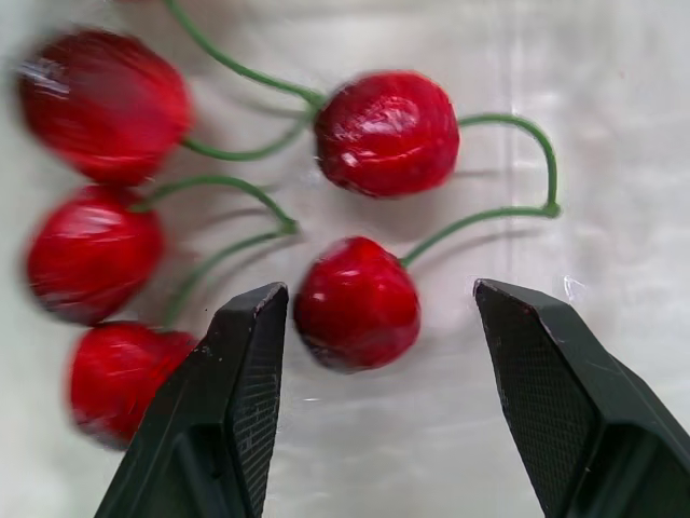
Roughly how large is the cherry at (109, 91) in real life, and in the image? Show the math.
True size: about 2.8 cm
Opposite edges: (58, 154), (145, 47)
Size in the image = sqrt((145 - 58)^2 + (154 - 47)^2) = 138 px
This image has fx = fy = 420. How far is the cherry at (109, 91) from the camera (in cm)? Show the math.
Distance from the camera = focal length * true size / size in the image = 420 * 2.8 / 138 = 8.5 cm
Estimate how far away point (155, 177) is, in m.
0.103
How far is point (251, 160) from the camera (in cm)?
10.3
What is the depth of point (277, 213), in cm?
10.7
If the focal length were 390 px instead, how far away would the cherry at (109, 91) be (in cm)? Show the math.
Distance from the camera = focal length * true size / size in the image = 390 * 2.8 / 138 = 7.9 cm
